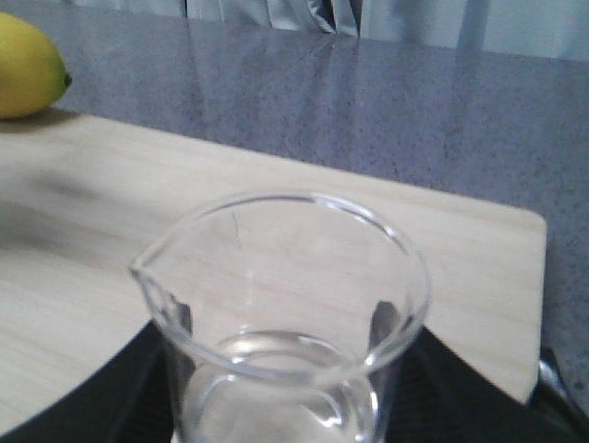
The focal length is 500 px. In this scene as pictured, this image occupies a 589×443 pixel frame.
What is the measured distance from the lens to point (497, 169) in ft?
1.024

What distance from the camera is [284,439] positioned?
0.090 metres

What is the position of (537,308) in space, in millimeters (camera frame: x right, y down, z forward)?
(87, 31, 185)

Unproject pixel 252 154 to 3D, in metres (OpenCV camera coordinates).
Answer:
(-0.024, -0.038, 0.285)

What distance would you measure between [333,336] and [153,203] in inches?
5.27

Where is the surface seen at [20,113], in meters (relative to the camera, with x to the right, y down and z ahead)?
(-0.171, -0.067, 0.312)

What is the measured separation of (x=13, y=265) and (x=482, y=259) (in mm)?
188

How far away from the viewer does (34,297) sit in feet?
0.619

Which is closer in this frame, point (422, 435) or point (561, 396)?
point (422, 435)

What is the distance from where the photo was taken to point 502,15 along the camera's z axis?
520 millimetres

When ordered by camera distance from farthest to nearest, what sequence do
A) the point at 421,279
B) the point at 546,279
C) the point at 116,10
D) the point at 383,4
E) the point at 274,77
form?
the point at 116,10 > the point at 383,4 > the point at 274,77 > the point at 546,279 > the point at 421,279

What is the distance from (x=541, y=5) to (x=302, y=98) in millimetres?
271

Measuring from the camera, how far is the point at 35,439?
0.065 meters

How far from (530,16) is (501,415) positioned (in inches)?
20.91

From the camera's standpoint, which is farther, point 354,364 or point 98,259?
point 98,259

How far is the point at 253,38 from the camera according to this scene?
563mm

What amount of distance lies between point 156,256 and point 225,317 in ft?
0.083

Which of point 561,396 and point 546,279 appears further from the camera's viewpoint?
point 546,279

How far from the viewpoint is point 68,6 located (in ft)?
2.283

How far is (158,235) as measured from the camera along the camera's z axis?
0.726ft

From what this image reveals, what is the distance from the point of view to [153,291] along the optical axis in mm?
112

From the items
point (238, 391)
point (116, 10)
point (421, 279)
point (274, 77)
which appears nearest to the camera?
point (238, 391)

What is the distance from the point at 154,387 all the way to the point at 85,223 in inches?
6.34
